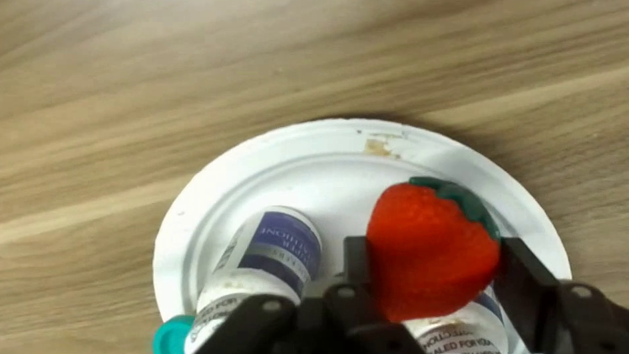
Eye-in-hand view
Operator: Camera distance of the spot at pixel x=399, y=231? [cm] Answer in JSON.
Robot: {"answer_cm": 17.1}
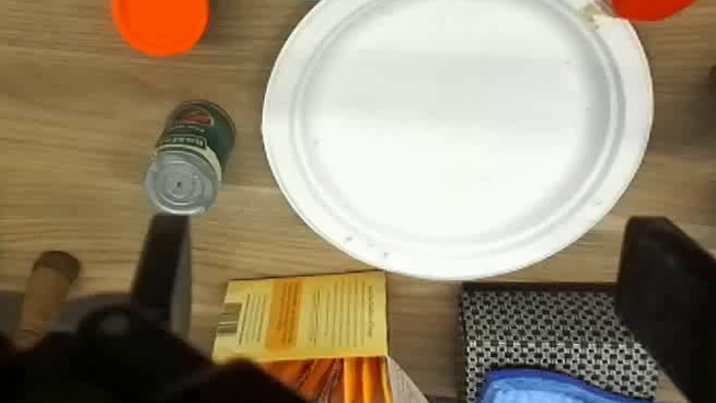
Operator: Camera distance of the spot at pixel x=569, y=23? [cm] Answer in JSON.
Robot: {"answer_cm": 45.4}
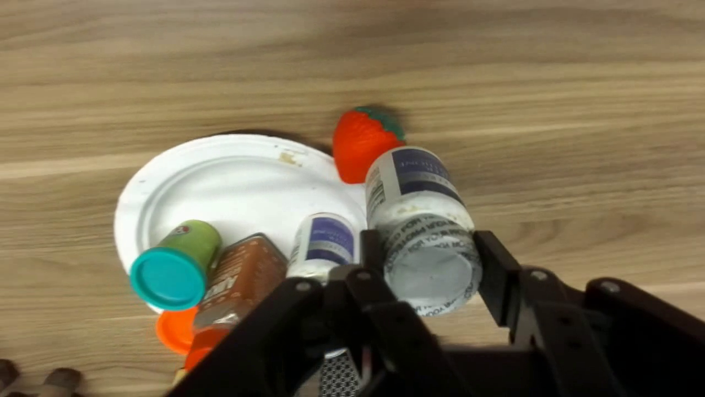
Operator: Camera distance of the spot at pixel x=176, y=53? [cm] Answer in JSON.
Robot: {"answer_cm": 25.1}
